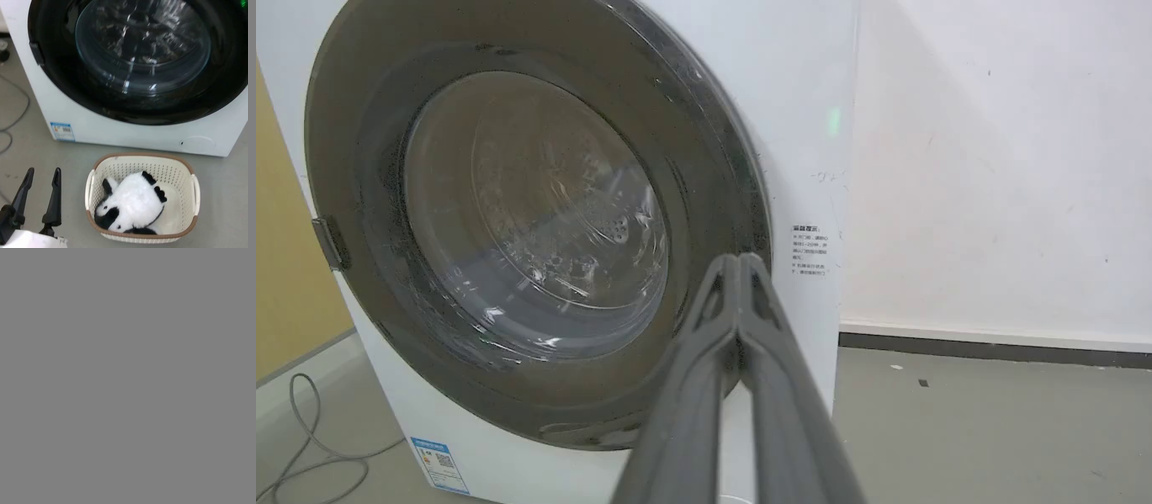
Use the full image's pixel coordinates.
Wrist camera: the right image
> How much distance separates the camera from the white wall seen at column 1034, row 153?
71 centimeters
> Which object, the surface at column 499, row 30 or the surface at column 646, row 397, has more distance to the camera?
The surface at column 646, row 397
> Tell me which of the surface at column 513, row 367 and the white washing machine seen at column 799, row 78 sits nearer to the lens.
The white washing machine seen at column 799, row 78
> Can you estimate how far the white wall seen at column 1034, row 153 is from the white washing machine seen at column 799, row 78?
68 centimeters
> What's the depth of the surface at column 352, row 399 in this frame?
94 centimeters
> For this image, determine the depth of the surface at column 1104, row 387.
76 centimeters
